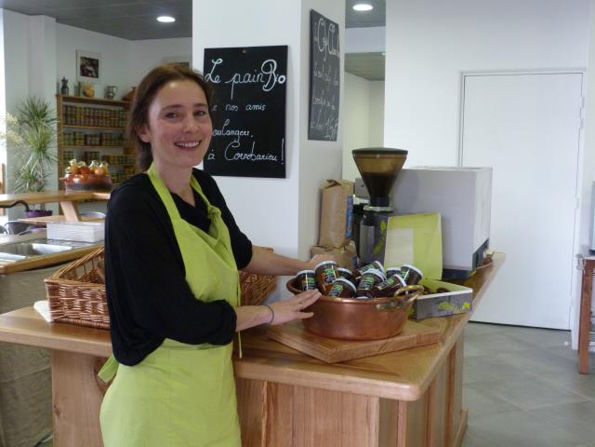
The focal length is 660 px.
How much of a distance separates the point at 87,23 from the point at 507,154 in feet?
18.5

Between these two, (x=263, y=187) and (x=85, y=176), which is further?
(x=85, y=176)

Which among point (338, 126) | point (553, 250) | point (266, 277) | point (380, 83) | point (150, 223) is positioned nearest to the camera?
point (150, 223)

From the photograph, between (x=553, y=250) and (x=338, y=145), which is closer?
(x=338, y=145)

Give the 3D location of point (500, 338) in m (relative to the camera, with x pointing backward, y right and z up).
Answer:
(-4.86, 1.49, -0.84)

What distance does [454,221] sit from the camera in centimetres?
249

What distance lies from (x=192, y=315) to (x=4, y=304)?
188 centimetres

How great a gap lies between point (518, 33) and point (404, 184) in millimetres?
2865

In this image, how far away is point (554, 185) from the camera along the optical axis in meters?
4.95

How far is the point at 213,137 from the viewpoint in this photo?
97.3 inches

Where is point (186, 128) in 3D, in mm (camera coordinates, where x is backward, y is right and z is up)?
(-1537, -257, 219)

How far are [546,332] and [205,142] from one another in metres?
4.13

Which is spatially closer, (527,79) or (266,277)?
(266,277)

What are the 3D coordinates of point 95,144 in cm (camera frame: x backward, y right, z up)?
(-900, -274, 107)

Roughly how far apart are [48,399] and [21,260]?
678 millimetres

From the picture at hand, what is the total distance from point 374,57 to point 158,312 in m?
7.57

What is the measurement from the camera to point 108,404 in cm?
158

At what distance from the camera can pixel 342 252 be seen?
8.03 ft

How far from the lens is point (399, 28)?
521cm

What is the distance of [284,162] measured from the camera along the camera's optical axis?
2350 millimetres

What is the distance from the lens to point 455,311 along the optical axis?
2.05 meters

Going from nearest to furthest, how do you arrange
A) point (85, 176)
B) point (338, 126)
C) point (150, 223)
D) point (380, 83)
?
1. point (150, 223)
2. point (338, 126)
3. point (85, 176)
4. point (380, 83)

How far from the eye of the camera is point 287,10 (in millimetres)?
2303
